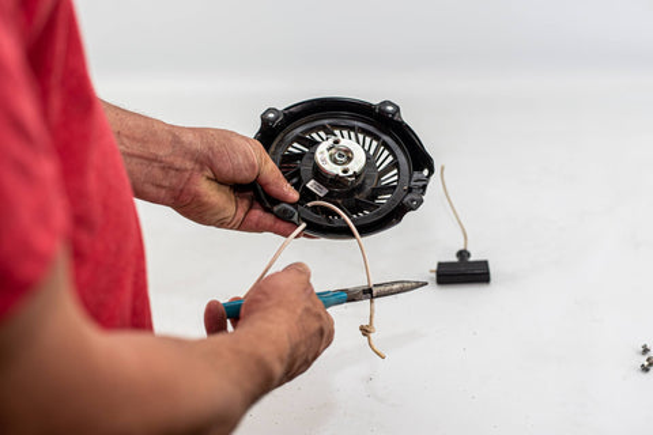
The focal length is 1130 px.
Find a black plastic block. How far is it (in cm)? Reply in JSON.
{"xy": [463, 272], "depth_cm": 136.1}
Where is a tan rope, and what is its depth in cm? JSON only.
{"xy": [366, 264], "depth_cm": 114.1}
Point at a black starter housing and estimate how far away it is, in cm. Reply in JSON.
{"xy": [357, 190], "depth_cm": 128.1}
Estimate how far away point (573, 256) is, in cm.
139.3
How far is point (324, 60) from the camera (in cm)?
166.0
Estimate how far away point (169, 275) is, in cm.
142.1
